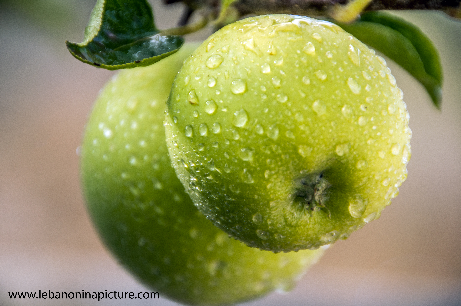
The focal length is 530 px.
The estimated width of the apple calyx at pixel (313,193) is one centimetre.
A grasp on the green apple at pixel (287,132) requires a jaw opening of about seven centimetres.
